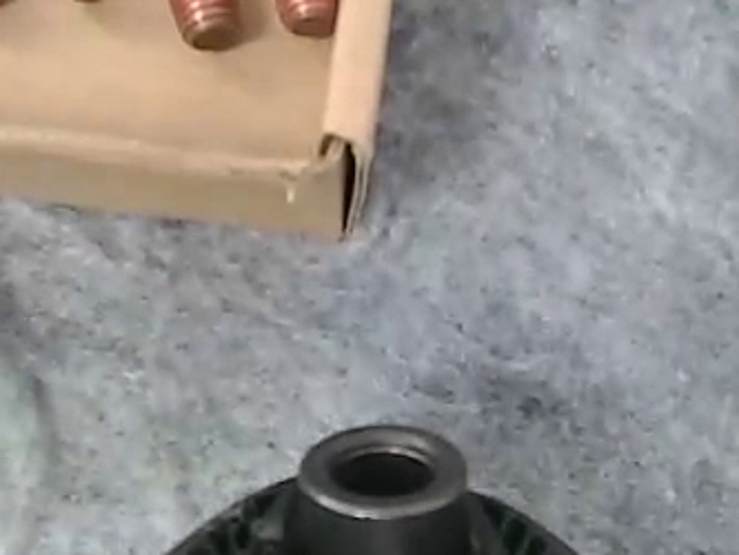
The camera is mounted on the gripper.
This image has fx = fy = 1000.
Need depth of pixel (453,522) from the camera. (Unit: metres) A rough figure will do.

0.11 m.

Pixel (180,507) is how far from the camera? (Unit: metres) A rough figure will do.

0.15 m.

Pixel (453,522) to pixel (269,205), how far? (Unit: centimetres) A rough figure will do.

5 cm.

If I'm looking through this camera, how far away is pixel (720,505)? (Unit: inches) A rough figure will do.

6 in.

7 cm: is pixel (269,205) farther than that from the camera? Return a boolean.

True

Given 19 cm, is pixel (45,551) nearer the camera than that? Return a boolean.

True

